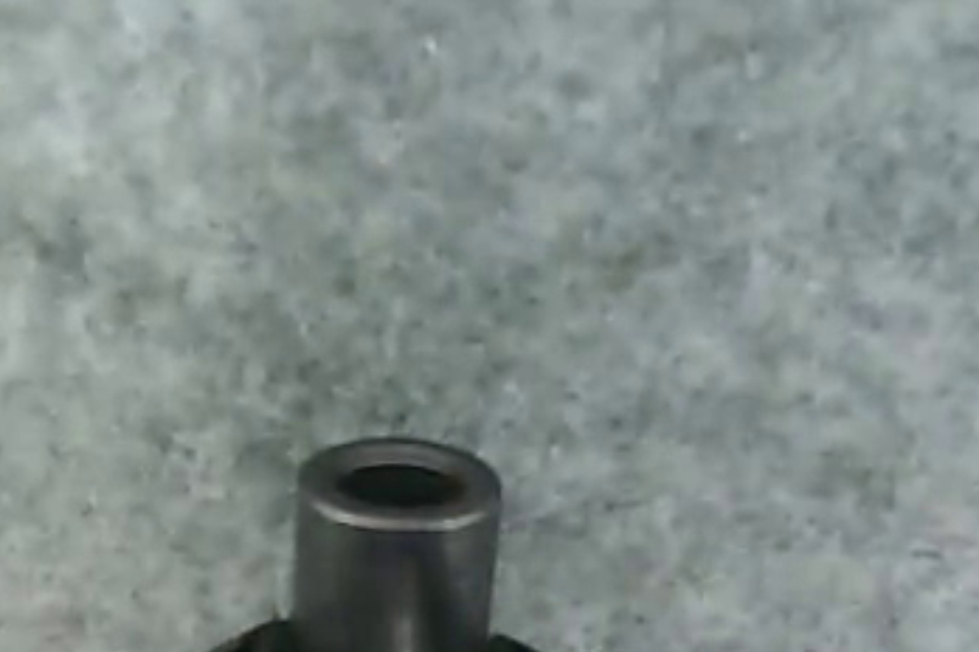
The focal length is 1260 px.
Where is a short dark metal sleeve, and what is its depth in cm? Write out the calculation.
Position in the image: (398, 529)
Endpoints: (295, 637), (486, 649)
Size in pixels = √((486 − 295)² + (649 − 637)²) = 191 px
Physical size ≈ 1.8 cm
Distance = focal length × physical size ÷ size in pixels = 1260 × 1.8 ÷ 191 = 11.9 cm
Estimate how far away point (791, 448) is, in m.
0.135
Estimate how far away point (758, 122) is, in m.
0.127
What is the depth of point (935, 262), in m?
0.130
